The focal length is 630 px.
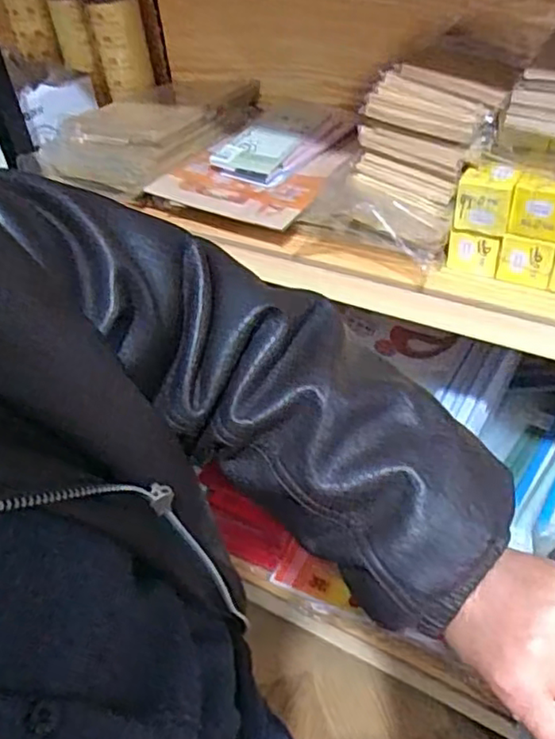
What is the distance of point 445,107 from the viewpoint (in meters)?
0.60

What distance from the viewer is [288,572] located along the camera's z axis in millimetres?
1312

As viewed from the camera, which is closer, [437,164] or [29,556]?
[29,556]

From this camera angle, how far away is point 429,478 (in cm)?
34.4

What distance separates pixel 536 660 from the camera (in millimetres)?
311

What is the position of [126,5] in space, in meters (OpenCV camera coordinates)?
(-0.227, -0.548, 0.944)

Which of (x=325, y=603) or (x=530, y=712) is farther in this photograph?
(x=325, y=603)

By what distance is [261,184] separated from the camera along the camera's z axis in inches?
30.28

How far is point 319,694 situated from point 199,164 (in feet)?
3.47

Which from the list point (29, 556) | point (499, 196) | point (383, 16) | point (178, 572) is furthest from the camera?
point (383, 16)

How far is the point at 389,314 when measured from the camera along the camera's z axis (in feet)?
2.19

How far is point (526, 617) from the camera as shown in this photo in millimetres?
318

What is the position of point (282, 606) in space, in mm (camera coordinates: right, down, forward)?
(10, 470, 1270)

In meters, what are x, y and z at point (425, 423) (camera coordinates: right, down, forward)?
(0.086, 0.031, 0.365)

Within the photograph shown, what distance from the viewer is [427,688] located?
1.18 meters

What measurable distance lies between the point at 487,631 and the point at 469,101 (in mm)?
474

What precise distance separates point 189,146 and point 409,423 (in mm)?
590

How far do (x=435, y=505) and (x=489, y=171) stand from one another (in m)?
0.39

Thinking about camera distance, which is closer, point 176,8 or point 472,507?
point 472,507

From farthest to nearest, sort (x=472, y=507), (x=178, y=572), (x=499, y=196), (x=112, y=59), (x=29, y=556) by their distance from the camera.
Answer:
1. (x=112, y=59)
2. (x=499, y=196)
3. (x=472, y=507)
4. (x=178, y=572)
5. (x=29, y=556)

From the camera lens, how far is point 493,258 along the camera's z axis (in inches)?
25.27

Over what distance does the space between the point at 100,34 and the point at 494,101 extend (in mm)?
619

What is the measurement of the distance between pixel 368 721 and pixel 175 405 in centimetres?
115.8
